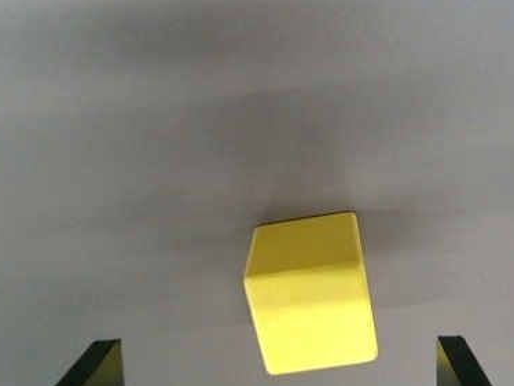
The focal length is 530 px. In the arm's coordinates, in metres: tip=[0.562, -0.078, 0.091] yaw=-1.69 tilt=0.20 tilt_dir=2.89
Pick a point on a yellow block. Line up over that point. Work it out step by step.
Yellow block: at (309, 293)
Where the gripper would land: (294, 231)
Error right in the image ≈ 0.008 m
Error up in the image ≈ -0.015 m
Image right, in the arm's axes = (cos(yaw), sin(yaw)) = (cos(-1.69), sin(-1.69)) = (-0.119, -0.993)
Image up, in the arm's axes = (-sin(yaw), cos(yaw)) = (0.993, -0.119)
Move = error right × image right + error up × image up = 0.008 × (-0.119, -0.993) + (-0.015) × (0.993, -0.119) = (-0.016, -0.006) m
New position = tip + move = (0.562, -0.078) + (-0.016, -0.006) = (0.546, -0.084) m
Length of the move = √((-0.016)² + (-0.006)²) = 0.017 m
Lined up before moving (within 0.02 m)? 0.017 < 0.02, so yes
